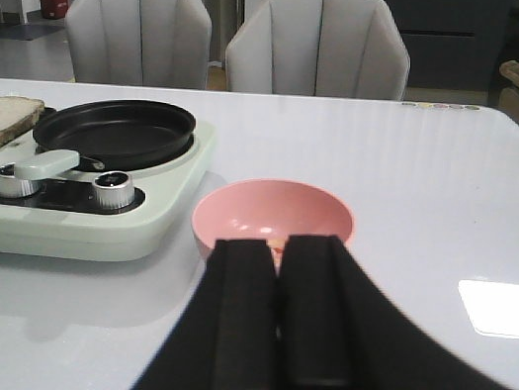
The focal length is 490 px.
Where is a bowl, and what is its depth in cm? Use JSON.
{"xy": [261, 209], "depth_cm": 43.9}
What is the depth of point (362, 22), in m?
1.289
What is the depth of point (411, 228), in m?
0.499
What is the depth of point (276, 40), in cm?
132.6
